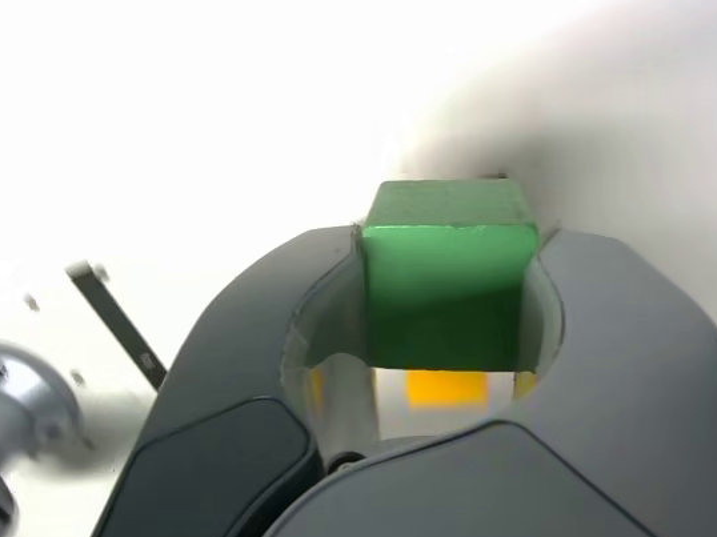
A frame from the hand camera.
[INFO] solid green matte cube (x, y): 449,293
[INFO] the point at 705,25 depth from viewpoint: 9.8 inches.
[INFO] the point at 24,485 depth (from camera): 18.1 inches.
